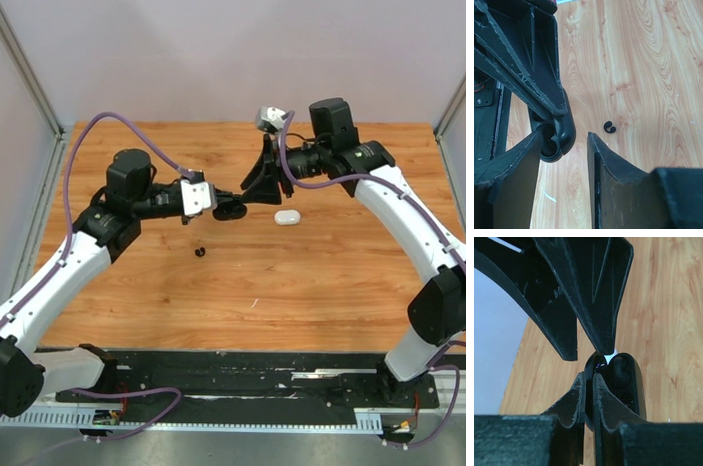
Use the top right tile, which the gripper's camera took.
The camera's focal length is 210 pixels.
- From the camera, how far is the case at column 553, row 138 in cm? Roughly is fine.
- 16 cm.
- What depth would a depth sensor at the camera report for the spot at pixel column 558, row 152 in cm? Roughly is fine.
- 16 cm.
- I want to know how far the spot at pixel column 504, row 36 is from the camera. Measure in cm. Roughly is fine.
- 12 cm.
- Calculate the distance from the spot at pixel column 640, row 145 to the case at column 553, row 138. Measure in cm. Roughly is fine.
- 31 cm.
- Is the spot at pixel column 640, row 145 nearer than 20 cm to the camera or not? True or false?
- False.
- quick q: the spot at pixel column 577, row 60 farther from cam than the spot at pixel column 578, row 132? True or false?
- True.
